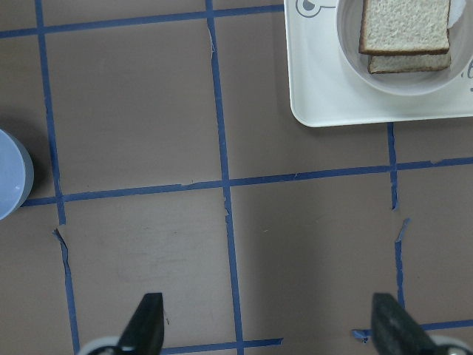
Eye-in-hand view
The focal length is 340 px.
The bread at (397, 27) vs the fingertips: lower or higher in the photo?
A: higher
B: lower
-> A
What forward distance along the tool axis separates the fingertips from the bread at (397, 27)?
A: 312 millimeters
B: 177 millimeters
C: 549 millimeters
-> A
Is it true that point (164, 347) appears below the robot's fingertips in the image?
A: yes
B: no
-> A
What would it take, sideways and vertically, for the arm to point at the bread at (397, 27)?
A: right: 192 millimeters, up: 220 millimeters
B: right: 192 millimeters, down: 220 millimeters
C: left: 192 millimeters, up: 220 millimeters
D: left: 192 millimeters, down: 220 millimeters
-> A
